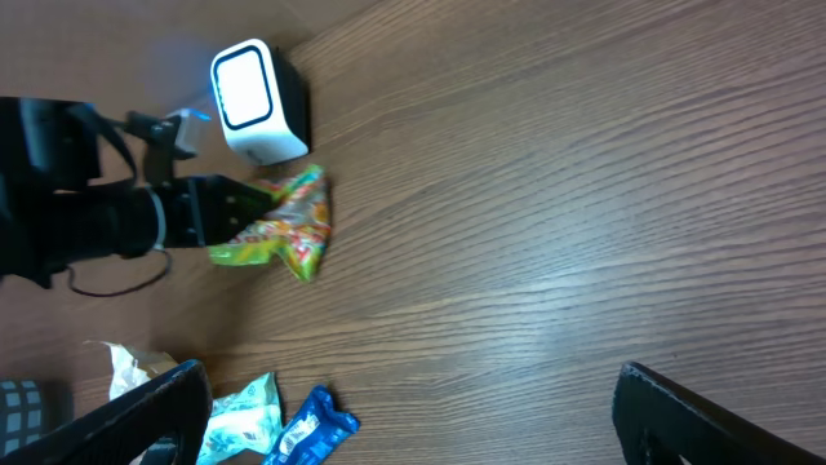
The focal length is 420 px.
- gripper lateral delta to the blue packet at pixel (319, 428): left by 0.091 meters
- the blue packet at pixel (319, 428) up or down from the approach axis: down
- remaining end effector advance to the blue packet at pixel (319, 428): 0.223 meters
